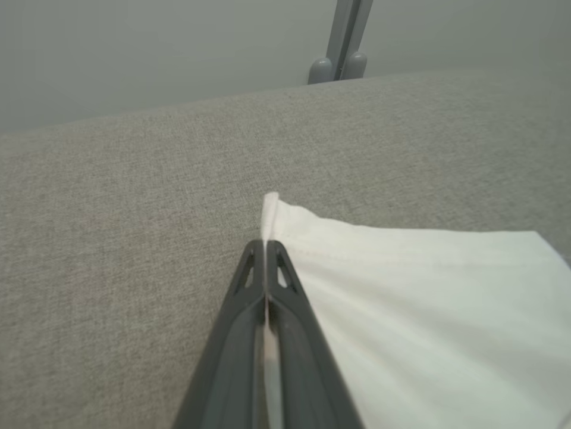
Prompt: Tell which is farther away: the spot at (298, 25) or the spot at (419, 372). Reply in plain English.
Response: I think the spot at (298, 25).

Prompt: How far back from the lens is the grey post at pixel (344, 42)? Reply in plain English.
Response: Somewhere near 51.2cm.

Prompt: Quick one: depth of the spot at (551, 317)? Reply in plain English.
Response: It's about 11.7cm away.

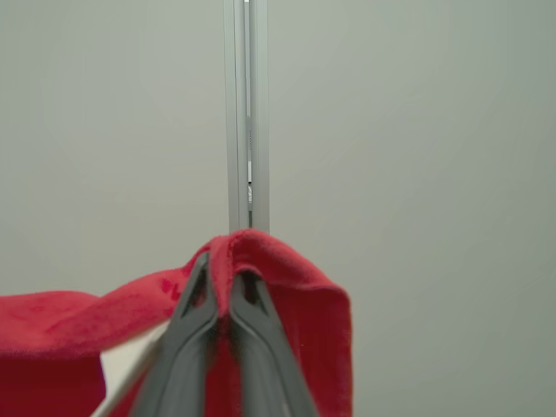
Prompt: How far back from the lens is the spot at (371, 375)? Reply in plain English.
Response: Somewhere near 64.0cm.

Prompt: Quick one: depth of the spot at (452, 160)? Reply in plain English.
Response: It's about 62.4cm away.

